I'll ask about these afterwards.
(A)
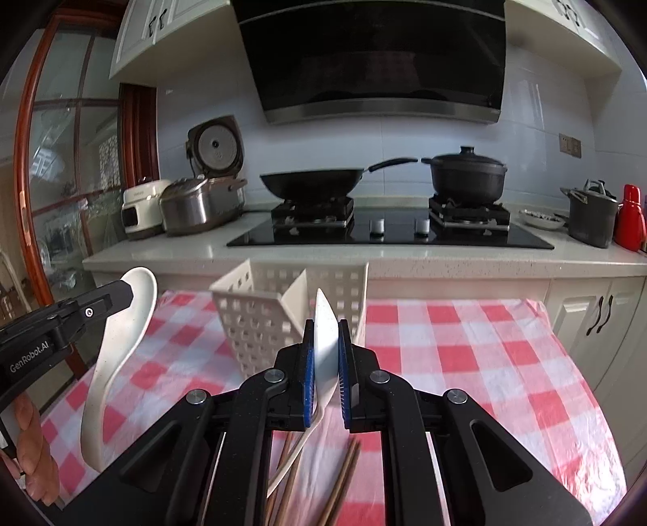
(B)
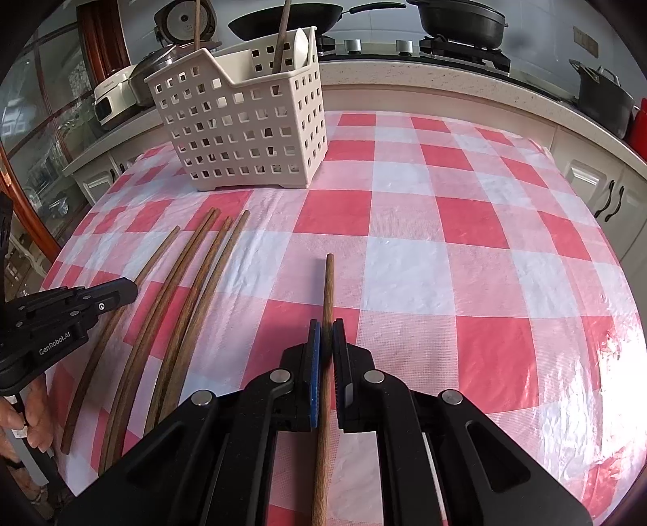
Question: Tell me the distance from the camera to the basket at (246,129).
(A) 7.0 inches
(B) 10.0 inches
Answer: (A)

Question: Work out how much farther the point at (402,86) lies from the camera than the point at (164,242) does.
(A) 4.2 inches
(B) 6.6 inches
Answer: (A)

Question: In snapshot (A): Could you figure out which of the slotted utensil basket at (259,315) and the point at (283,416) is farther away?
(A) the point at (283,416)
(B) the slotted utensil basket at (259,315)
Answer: (B)

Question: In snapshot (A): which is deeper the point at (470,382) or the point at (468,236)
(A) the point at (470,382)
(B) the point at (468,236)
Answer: (B)

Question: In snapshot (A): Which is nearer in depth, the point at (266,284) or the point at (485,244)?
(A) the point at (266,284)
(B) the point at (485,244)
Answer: (A)

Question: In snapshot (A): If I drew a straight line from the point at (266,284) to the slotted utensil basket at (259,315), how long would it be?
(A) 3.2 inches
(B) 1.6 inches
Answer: (A)

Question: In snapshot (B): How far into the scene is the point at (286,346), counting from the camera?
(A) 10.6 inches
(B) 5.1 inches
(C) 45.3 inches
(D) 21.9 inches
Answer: (B)

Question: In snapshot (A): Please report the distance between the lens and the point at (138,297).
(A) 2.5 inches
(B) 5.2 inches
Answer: (B)

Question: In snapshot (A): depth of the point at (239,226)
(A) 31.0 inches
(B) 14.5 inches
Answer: (A)

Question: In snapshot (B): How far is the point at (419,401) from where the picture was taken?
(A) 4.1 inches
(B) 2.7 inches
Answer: (B)

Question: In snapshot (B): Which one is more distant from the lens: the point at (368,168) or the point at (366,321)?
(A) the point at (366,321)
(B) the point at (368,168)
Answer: (B)

